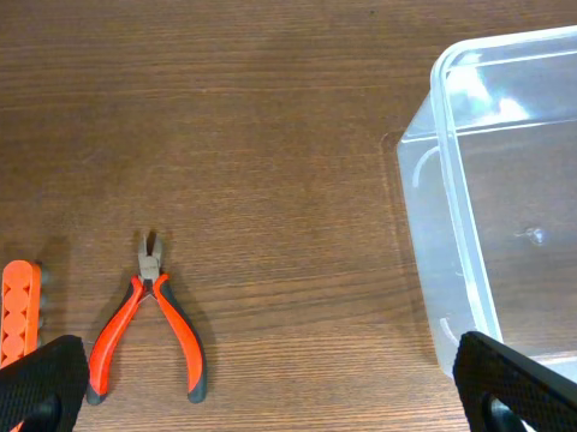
Determine whether the spot at pixel column 375, row 297 is positioned at a distance of less than 0.5 metres from the camera.
A. Yes
B. No
A. Yes
Not the pixel distance, the real one: how far is the spot at pixel column 373, row 217 from the spot at pixel column 233, row 340?
A. 0.209 metres
B. 0.125 metres
B. 0.125 metres
How far does the spot at pixel column 373, row 217 lie from the point of view of this shot?
A. 0.496 metres
B. 0.273 metres
C. 0.903 metres
B. 0.273 metres
Could you figure out which of the spot at pixel column 349, row 78 and the spot at pixel column 363, row 405 is farther away?
A. the spot at pixel column 349, row 78
B. the spot at pixel column 363, row 405
A. the spot at pixel column 349, row 78
please estimate depth for the spot at pixel column 233, row 340
A. 0.255 metres
B. 0.122 metres
A. 0.255 metres
what is distance of the spot at pixel column 554, row 238 to the camera
A. 0.274 metres
B. 0.128 metres
A. 0.274 metres
What distance is the spot at pixel column 103, row 361 from the camera at?
A. 0.499 metres
B. 0.347 metres
C. 0.242 metres
C. 0.242 metres
